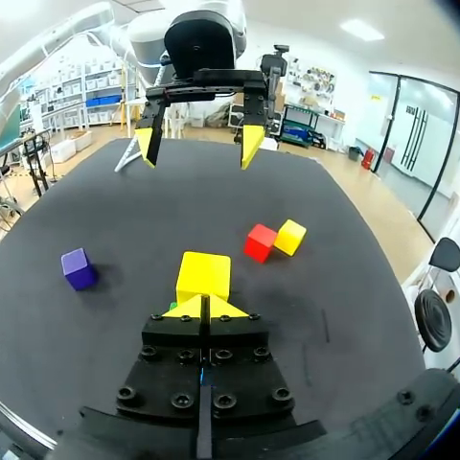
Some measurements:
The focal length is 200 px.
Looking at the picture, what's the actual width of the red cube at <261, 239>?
3.1 cm
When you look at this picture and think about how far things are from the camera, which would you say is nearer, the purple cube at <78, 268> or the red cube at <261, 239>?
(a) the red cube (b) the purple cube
(b)
